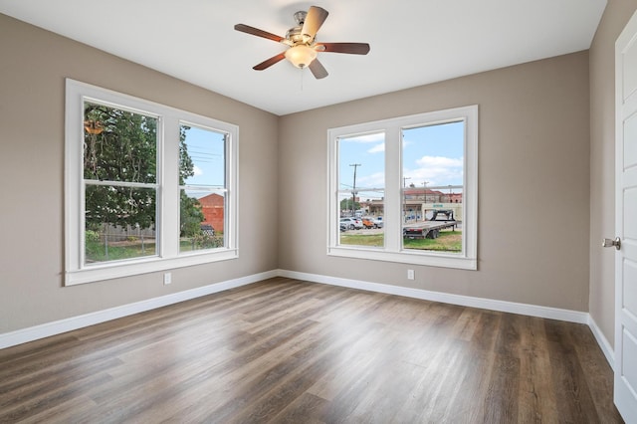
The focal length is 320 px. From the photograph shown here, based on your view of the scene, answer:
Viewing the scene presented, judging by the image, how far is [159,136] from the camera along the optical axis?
3.94 meters

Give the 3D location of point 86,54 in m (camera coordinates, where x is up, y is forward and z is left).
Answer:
(1.61, 3.24, 2.37)

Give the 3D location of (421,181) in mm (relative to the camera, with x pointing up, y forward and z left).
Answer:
(418, 4371, -1418)

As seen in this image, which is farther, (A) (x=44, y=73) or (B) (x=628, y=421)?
(A) (x=44, y=73)

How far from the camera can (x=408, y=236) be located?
14.8 feet

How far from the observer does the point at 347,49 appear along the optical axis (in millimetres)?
2760

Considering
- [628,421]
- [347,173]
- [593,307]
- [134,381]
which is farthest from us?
[347,173]

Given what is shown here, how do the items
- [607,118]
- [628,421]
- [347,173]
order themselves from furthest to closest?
[347,173], [607,118], [628,421]

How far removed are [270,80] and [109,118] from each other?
1902 mm

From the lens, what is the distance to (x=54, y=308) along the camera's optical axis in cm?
303

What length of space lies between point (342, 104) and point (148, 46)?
9.03 feet

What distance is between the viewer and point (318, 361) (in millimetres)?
2539

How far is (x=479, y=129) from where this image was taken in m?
3.88

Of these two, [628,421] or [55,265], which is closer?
[628,421]

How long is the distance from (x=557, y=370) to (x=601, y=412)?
0.50 metres

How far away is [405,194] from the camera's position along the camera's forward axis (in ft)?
14.8

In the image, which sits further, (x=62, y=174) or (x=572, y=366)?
(x=62, y=174)

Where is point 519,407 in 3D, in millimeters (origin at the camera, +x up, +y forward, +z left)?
(-1204, 1954, -1234)

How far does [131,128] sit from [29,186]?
119cm

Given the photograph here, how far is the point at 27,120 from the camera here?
287 centimetres

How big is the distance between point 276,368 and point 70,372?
4.95 feet

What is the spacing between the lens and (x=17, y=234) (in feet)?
9.25

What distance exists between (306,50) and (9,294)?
3382 mm
